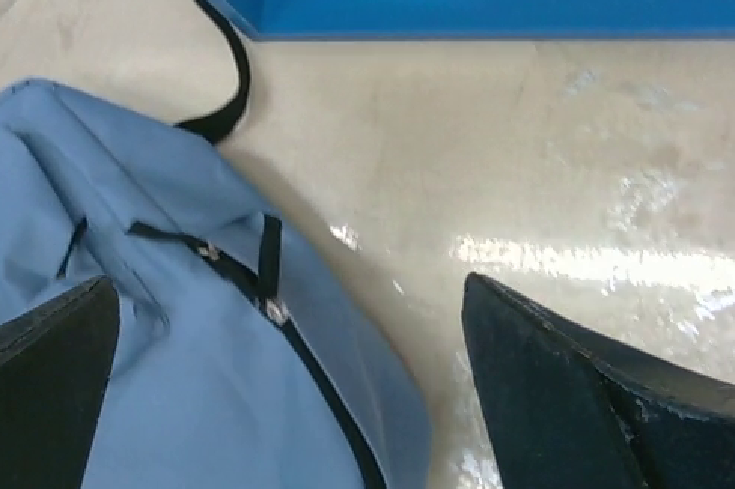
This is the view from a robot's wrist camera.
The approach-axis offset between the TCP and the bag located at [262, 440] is 17mm.
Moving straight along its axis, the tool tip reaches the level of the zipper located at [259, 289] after 74mm.
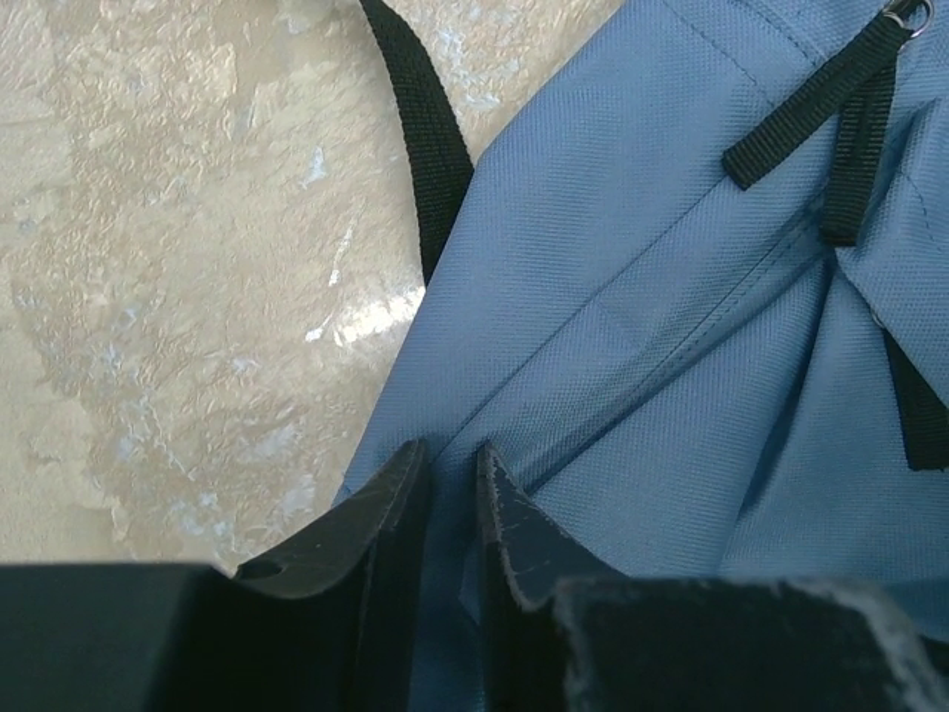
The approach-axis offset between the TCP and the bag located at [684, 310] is 29mm.
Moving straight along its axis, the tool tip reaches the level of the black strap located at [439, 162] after 67mm.
